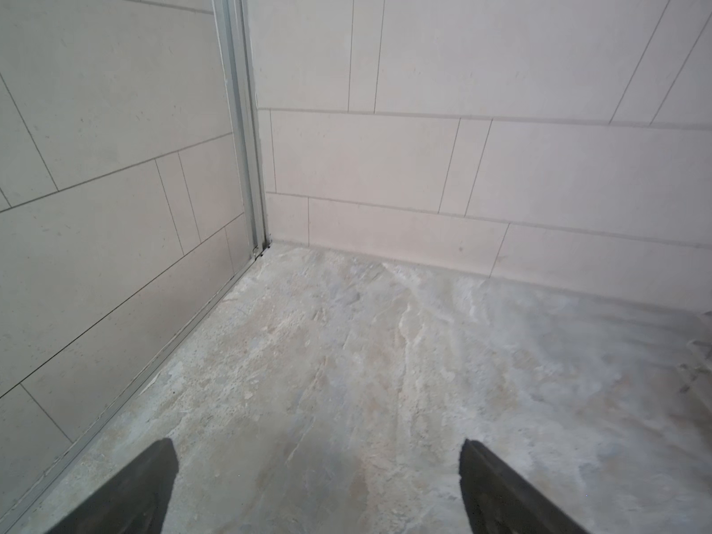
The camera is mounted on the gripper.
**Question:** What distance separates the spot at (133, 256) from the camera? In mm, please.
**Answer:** 305 millimetres, roughly.

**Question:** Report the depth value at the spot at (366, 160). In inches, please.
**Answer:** It's about 18.4 inches away.

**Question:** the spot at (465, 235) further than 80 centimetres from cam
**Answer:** No.

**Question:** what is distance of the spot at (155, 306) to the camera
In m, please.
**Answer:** 0.340 metres or so.

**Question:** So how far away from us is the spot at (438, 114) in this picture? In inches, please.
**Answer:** 16.7 inches or so.

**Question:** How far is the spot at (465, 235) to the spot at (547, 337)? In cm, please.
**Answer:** 17.3 centimetres or so.

